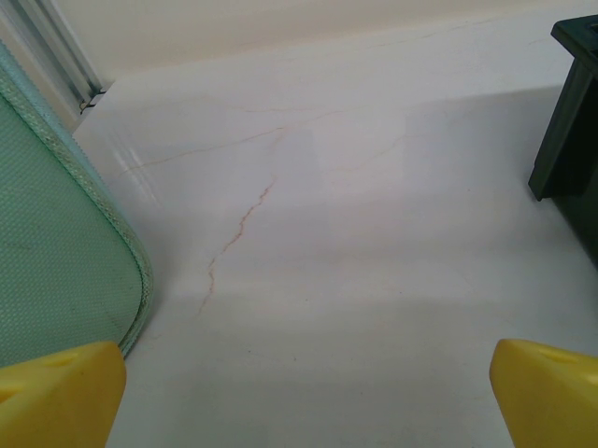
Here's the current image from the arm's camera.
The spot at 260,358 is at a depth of 0.17 meters.
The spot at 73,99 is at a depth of 0.43 meters.
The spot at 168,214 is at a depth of 0.25 meters.
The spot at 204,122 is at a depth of 0.32 meters.
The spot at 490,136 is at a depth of 0.24 meters.
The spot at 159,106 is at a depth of 0.36 meters.
